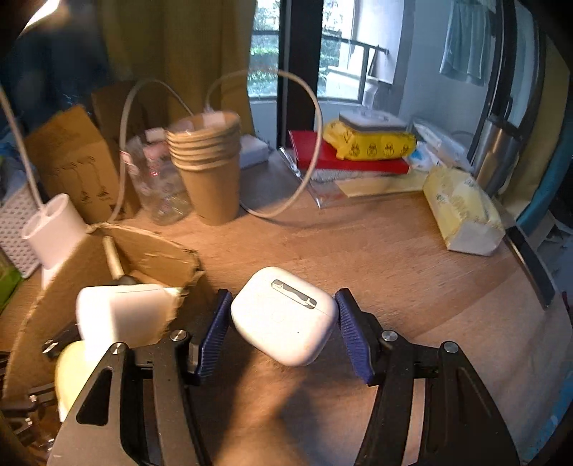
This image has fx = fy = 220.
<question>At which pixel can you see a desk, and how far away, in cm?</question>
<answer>(412, 272), 20 cm</answer>
